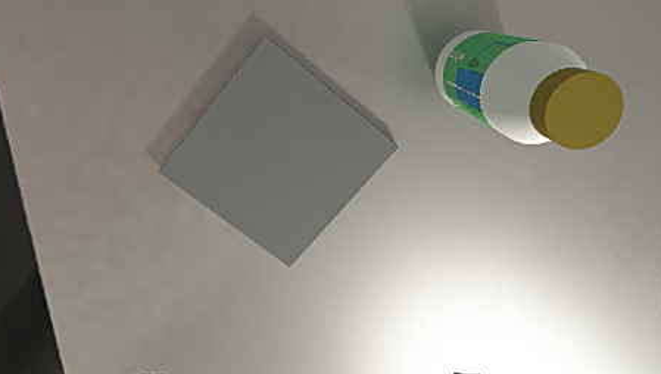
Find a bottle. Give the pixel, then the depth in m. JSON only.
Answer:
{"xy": [529, 89], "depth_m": 0.234}

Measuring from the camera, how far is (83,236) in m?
0.336

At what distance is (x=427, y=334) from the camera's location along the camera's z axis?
388 millimetres

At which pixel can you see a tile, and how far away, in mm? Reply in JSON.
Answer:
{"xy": [277, 153], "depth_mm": 325}

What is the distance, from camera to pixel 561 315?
39.5 cm

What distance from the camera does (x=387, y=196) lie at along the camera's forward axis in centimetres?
35.1

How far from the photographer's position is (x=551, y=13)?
32.5 centimetres

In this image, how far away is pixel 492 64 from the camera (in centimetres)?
25.8

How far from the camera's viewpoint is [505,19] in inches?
12.72

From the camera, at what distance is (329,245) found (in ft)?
1.173
